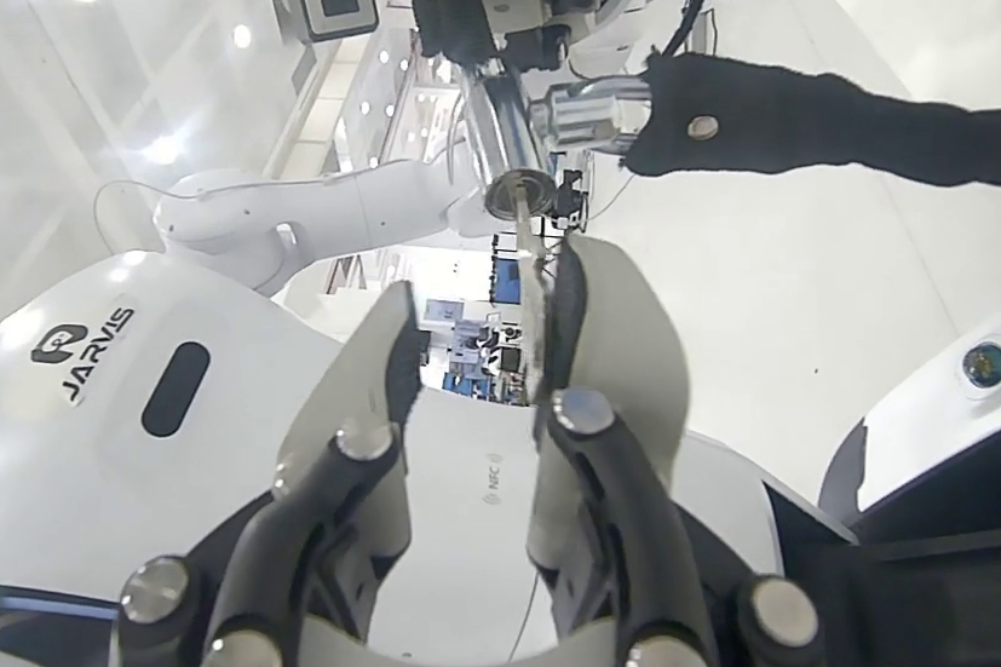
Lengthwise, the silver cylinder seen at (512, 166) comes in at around 4 cm.
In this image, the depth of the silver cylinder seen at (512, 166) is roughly 15 cm.
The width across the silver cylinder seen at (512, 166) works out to 2 cm.
